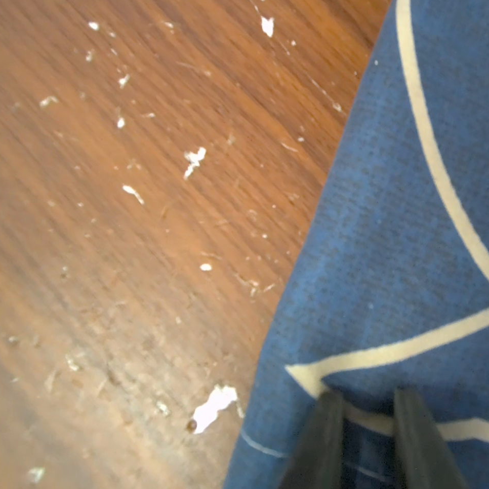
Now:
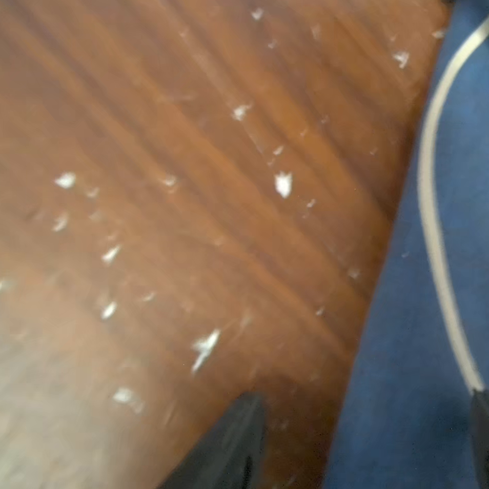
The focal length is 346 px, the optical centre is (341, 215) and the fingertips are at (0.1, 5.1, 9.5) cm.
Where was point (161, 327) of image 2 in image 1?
[160, 138]
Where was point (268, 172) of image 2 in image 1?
[254, 16]
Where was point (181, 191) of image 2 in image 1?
[179, 32]
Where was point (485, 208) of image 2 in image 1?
[482, 22]
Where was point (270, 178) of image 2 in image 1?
[257, 20]
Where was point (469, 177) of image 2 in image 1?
out of view
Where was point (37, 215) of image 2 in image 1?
[75, 49]
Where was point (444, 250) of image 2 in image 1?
[418, 53]
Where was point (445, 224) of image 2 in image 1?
[421, 28]
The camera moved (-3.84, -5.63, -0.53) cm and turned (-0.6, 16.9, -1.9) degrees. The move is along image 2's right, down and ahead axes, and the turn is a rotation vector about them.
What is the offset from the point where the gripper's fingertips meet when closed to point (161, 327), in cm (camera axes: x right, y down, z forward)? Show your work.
In image 1: (160, 138)
Lens distortion: small
Without the rotation = (160, 138) rotated by (0.6, -16.9, 1.9) degrees = (4, 106)
Disparity in y = 106 − 327 = -221 px
Pixels from centre = 106 − 215 = -109 px
Depth = (focal length × move down − pixels from centre × move ahead) / disparity = (346 × (-5.63) − (-109) × (-0.53)) / (-221) = (-1947.98 − 57.77) / (-221) = -2005.75 / (-221) = 9.1 cm
Right of the camera ≈ -4.8 cm
Down from the camera ≈ 2.8 cm
Offset = (right, down, depth) − fingertips = (-4.8, 2.8, 9.1) − (0.1, 5.1, 9.5) = (-4.9, -2.3, -0.4) cm
If I closed now, would that point be between the fingertips? no
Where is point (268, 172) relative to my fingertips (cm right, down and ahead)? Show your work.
In image 1: (254, 16)
Lens distortion: small
Without the rotation = (254, 16) rotated by (0.6, -16.9, 1.9) degrees = (140, -20)
Disparity in y = -20 − 172 = -192 px
Pixels from centre = -20 − 215 = -235 px
Depth = (focal length × move down − pixels from centre × move ahead) / disparity = (346 × (-5.63) − (-235) × (-0.53)) / (-192) = (-1947.98 − 124.55) / (-192) = -2072.53 / (-192) = 10.8 cm
Right of the camera = (x − centre x) × depth / focal length = (268 − 341) × 10.8 / 346 = -2.3 cm
Down from the camera = (y − centre y) × depth / focal length = (172 − 215) × 10.8 / 346 = -1.3 cm
Offset = (right, down, depth) − fingertips = (-2.3, -1.3, 10.8) − (0.1, 5.1, 9.5) = (-2.4, -6.4, 1.3) cm
If I closed now, would that point be between the fingertips? no
